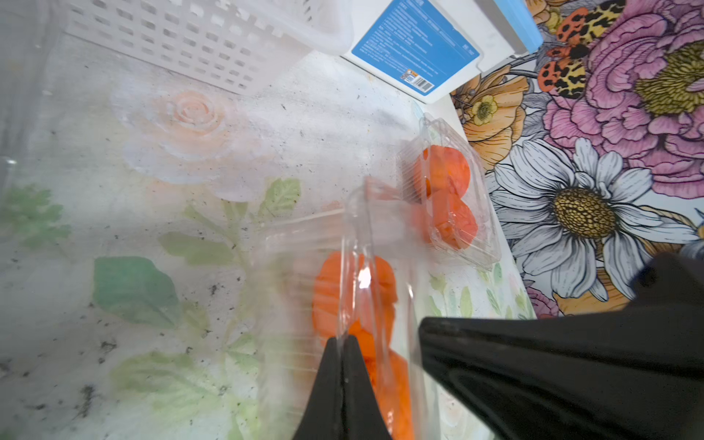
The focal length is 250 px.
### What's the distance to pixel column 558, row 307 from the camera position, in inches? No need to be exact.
That's 21in.

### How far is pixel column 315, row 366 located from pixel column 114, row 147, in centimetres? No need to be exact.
I'd say 19cm.

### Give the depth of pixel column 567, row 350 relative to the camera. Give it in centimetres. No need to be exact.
That's 8cm.

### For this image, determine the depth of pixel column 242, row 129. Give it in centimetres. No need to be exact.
Approximately 21cm.

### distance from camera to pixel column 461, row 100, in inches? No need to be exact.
Estimated at 25in.

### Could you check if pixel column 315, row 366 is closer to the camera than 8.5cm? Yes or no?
no

